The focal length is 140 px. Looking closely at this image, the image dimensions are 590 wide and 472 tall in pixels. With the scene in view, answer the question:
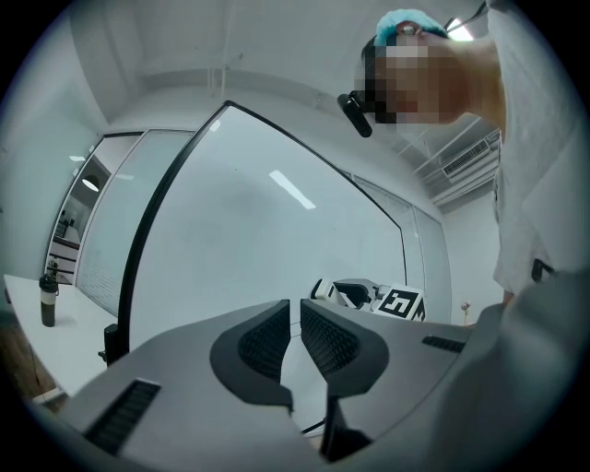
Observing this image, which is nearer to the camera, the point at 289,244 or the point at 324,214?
the point at 289,244

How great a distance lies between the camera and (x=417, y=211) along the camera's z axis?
1626 millimetres

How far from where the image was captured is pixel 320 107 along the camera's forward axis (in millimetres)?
1597

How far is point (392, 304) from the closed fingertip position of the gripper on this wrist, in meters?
0.175

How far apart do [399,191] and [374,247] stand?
64.76 inches

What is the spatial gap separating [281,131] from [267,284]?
1.441 ft

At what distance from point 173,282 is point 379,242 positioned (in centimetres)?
70.8

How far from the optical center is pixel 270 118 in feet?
4.108

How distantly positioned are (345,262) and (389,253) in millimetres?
415

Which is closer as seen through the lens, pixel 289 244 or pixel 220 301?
pixel 220 301

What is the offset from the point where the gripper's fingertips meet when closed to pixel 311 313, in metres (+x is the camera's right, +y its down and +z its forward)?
(0.003, 0.004, -0.016)

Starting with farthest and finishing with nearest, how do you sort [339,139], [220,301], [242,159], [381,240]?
1. [339,139]
2. [381,240]
3. [242,159]
4. [220,301]

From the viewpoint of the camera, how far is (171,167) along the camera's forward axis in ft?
0.617

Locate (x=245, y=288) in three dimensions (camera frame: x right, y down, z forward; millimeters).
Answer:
(-88, 94, 230)

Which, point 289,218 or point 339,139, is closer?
point 289,218

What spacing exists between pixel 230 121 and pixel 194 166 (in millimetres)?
173

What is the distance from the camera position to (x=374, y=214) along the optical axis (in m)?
0.625

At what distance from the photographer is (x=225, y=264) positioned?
220mm

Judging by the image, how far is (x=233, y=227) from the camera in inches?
9.53

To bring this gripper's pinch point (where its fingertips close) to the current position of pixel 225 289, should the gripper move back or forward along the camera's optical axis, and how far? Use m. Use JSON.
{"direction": "forward", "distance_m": 0.100}

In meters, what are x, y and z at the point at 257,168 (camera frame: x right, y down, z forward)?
(-0.088, -0.155, 0.298)

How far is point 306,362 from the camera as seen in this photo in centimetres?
25.4

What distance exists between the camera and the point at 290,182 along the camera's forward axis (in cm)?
34.7

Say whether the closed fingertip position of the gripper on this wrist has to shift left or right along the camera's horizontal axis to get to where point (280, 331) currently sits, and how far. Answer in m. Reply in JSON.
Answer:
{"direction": "left", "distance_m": 0.019}

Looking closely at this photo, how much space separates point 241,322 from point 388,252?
0.765 meters

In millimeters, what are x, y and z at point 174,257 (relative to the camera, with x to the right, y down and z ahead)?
(-187, 35, 175)

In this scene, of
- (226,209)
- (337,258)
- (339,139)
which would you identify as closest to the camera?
(226,209)
